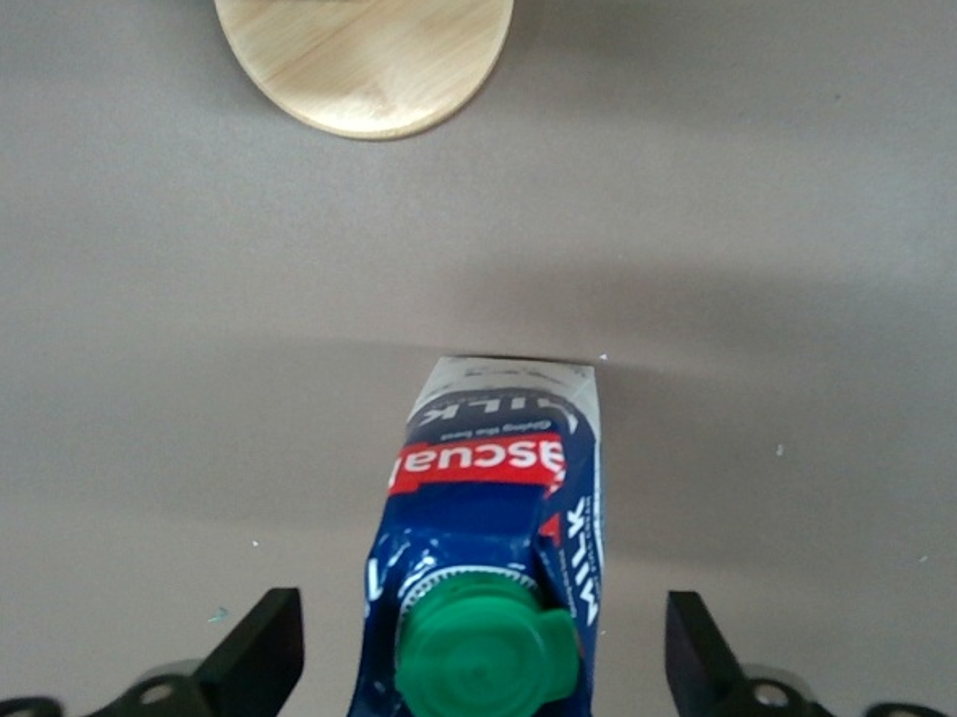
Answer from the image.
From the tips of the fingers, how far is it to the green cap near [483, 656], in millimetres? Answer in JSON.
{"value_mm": 48}
